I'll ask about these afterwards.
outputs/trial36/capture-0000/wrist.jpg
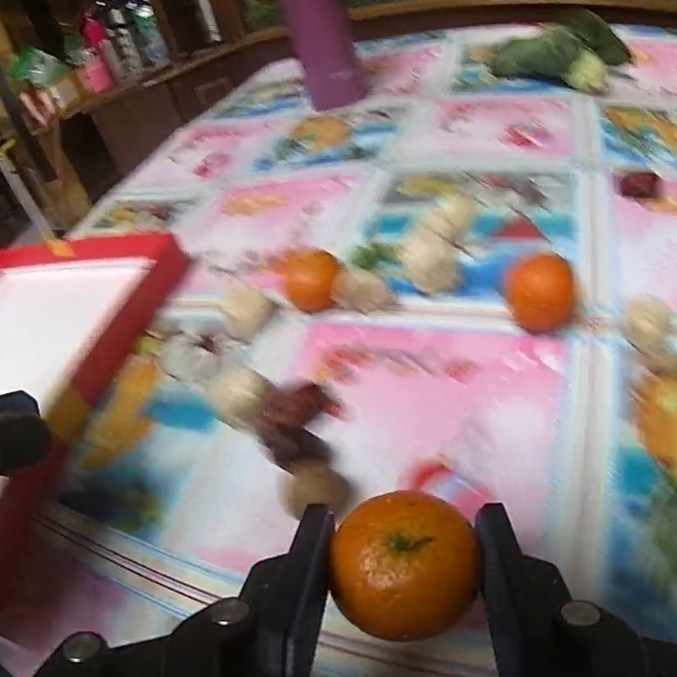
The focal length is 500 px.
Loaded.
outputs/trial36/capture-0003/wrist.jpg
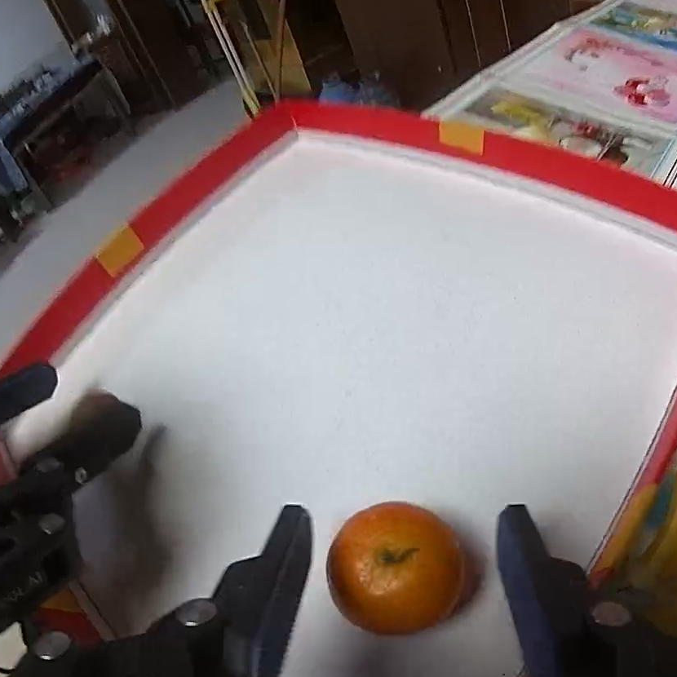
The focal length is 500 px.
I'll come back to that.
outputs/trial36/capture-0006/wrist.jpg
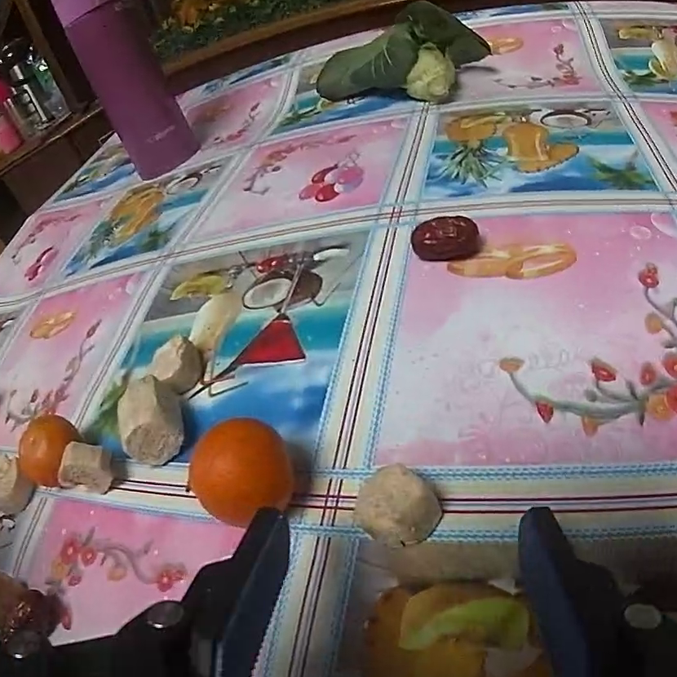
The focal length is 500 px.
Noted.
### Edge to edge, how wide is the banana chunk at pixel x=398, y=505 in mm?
24 millimetres

